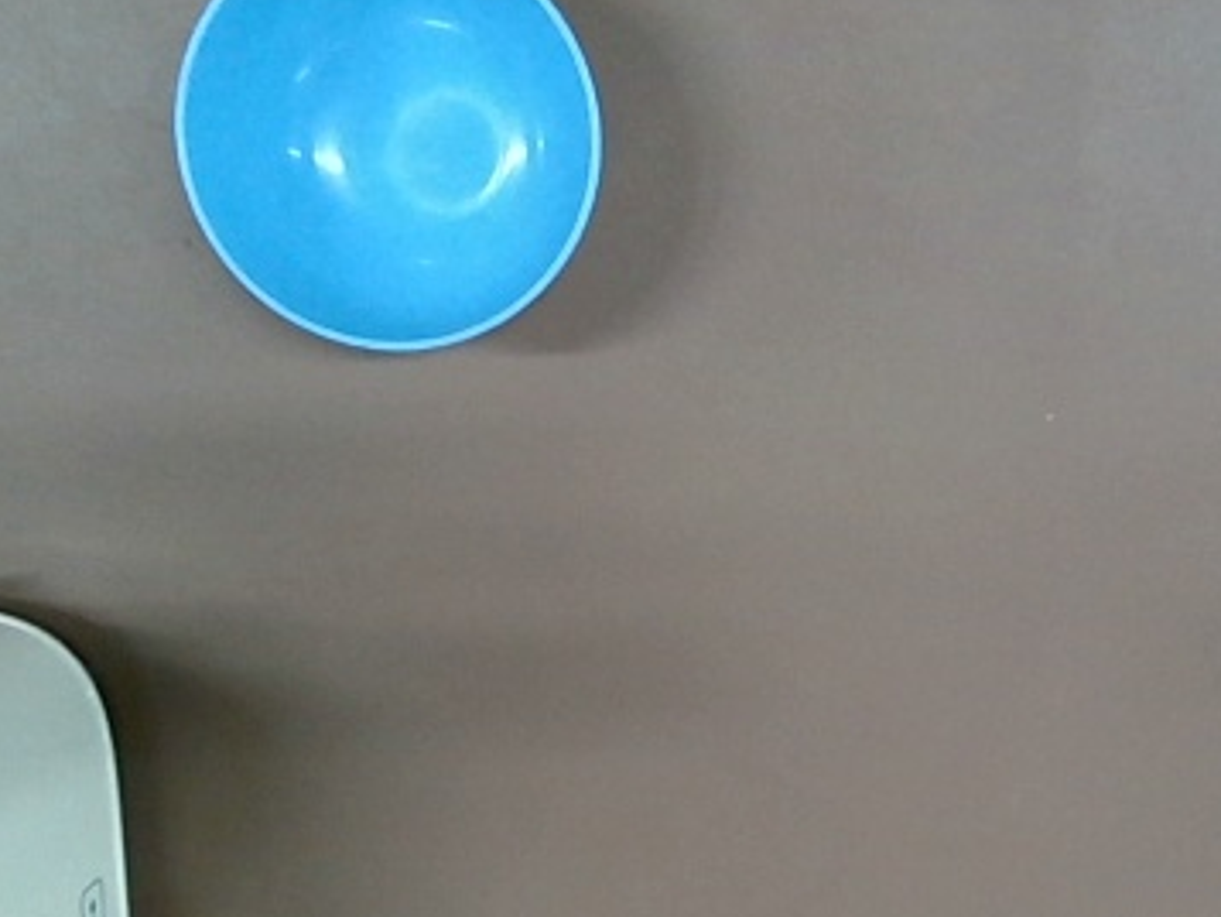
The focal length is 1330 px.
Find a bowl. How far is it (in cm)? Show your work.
Location: (388, 90)
Edge pixels: (176, 133), (600, 133)
Span in the image = 600 − 176 = 424 px
Real span ≈ 13.5 cm
Depth = focal length × real span / span in the image = 1330 × 13.5 / 424 = 42.3 cm
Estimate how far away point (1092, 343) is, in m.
0.488
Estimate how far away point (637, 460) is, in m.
0.495
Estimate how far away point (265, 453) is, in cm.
49.3
